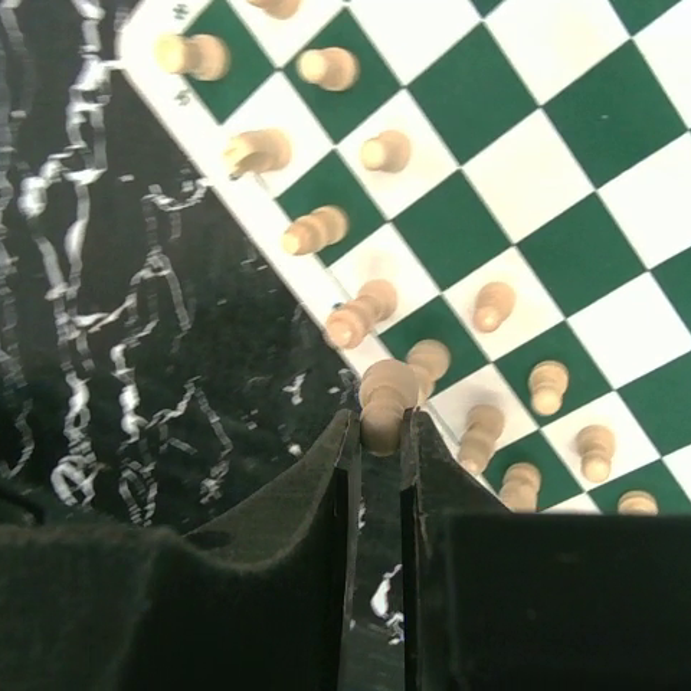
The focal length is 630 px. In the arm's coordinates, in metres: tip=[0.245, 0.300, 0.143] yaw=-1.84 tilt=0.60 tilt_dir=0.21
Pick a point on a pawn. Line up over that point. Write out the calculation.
Pawn: pixel (356, 317)
Spot straight below the gripper: (474, 304)
Gap right in the picture ≈ -0.038 m
Gap up in the picture ≈ 0.000 m
Picture right, in the arm's axes = (cos(yaw), sin(yaw)) = (cos(-1.84), sin(-1.84)) = (-0.266, -0.964)
Picture up, in the arm's axes = (-sin(yaw), cos(yaw)) = (0.964, -0.266)
Move = gap right · picture right + gap up · picture up = -0.038 · (-0.266, -0.964) + 0.000 · (0.964, -0.266) = (0.010, 0.037) m
New position = tip + move = (0.245, 0.300) + (0.010, 0.037) = (0.255, 0.337) m
Distance to move = √(0.010² + 0.037²) = 0.038 m
Lined up before the move (within 0.02 m)? 0.038 ≥ 0.02, so no
